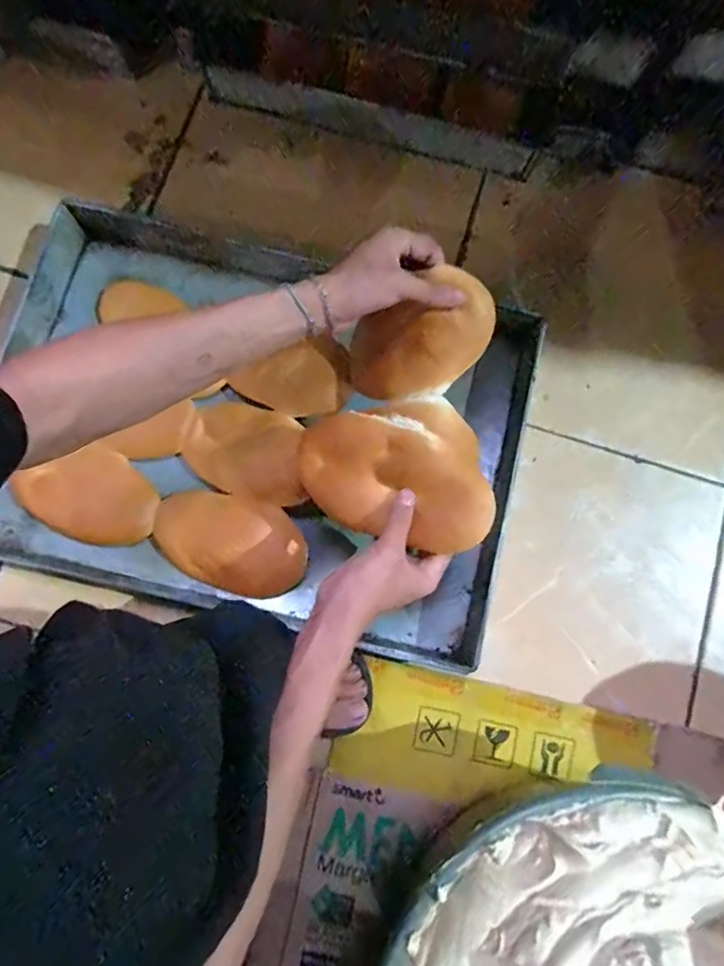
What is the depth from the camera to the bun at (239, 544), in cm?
57.7
